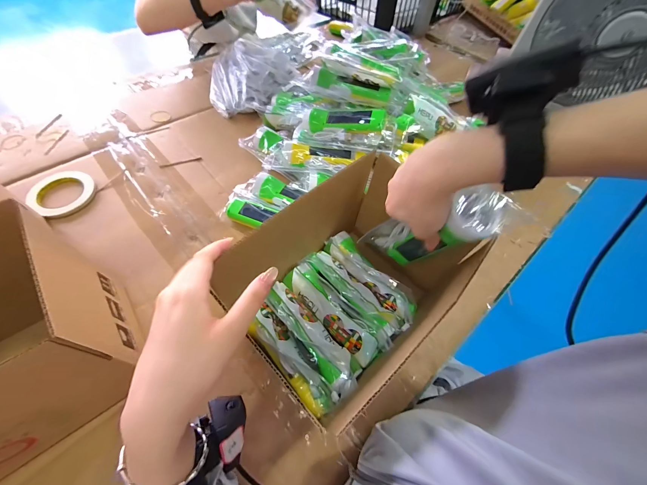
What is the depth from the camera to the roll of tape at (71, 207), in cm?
54.3
